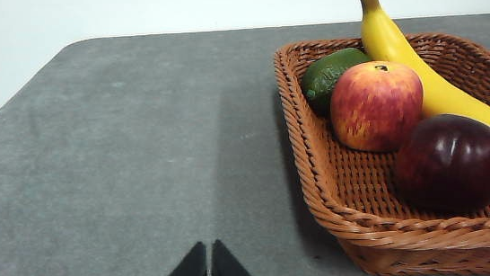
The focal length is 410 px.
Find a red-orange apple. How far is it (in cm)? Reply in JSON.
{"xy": [375, 104], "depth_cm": 30.8}
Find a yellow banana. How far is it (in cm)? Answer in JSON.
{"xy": [405, 57], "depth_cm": 36.7}
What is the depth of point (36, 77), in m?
0.587
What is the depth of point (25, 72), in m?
0.754
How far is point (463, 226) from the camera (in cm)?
19.8
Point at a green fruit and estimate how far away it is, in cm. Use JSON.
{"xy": [330, 75], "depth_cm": 36.8}
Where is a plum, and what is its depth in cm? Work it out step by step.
Location: (445, 161)
Edge pixels: (441, 114), (441, 213)
Size in the image = 213 - 114 = 99 px
True size ≈ 6.4 cm
Depth = focal length * true size / size in the image = 410 * 6.4 / 99 = 26.5 cm
